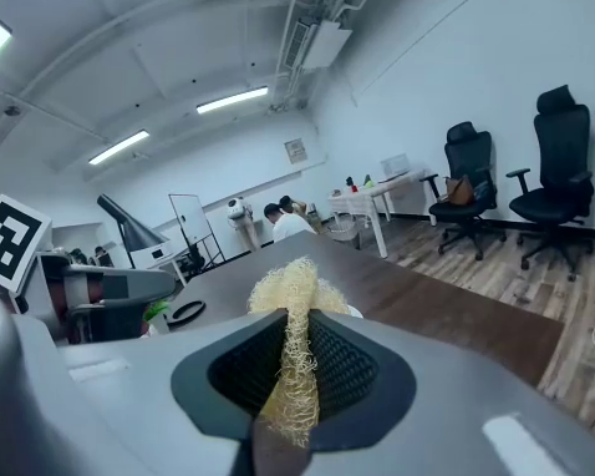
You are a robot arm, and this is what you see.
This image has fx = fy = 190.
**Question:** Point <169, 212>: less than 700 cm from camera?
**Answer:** Yep.

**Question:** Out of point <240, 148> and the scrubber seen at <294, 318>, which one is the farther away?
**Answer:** Probably point <240, 148>.

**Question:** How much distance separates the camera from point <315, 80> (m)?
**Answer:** The camera is 3.009 m from point <315, 80>.

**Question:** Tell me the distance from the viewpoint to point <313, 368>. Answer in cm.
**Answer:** It's 10.1 cm away.

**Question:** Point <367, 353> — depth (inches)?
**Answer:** The depth is 2.9 in.

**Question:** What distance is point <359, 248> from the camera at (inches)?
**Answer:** Close to 85.0 in.

